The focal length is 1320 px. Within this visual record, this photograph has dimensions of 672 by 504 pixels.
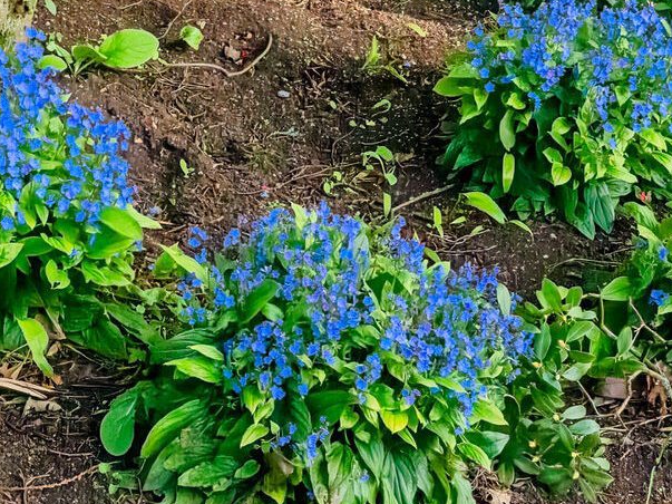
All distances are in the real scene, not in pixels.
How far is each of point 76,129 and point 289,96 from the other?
1324 millimetres

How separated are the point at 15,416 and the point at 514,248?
1.60m

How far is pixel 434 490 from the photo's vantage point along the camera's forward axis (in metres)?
3.04

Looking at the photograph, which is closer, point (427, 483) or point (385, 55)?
point (427, 483)

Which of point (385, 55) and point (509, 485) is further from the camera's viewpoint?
point (385, 55)

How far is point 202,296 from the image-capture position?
3250mm

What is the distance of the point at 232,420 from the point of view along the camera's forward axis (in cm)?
294

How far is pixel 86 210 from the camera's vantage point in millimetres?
2987

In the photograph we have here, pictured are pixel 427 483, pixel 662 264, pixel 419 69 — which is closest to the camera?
pixel 427 483

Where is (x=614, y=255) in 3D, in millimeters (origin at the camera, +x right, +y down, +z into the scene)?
(795, 12, 4010)

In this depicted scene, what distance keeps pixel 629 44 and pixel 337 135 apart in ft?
2.92

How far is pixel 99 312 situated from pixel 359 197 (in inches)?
43.0

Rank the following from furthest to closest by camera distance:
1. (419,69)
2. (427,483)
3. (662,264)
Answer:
1. (419,69)
2. (662,264)
3. (427,483)

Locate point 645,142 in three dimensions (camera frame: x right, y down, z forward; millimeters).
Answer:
(888, -319, 4046)

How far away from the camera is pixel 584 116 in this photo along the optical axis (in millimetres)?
3914

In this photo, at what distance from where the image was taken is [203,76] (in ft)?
13.8

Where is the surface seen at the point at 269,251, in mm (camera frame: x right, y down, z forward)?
(-156, -1, 3091)

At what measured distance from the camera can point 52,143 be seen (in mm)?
2986

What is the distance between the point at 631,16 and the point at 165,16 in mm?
1463

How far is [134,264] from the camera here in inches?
138

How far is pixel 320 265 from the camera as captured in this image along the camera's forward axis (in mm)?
2966

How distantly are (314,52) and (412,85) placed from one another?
1.11ft

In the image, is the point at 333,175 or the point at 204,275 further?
the point at 333,175
